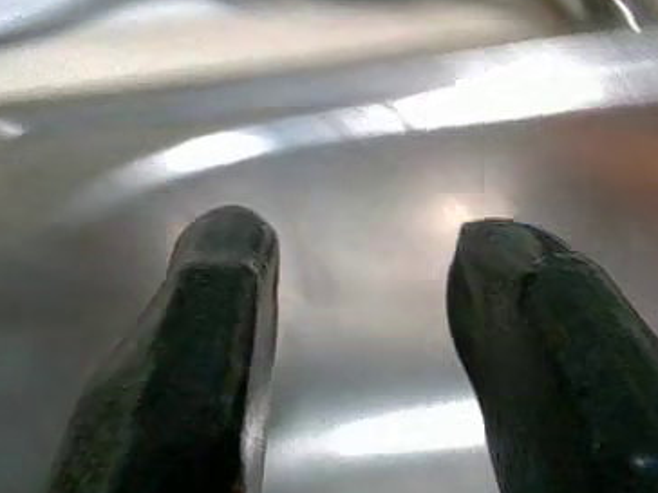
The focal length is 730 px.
**Find the real distance, not the image one, between the spot at pixel (510, 344) and the spot at pixel (472, 33).**
They're about 22.3 cm apart.

**does the camera sit more than 10 cm from the spot at pixel (393, 94)**
Yes.

**What distance separates the spot at pixel (42, 18) from the camera?**
I'd estimate 30.8 cm.

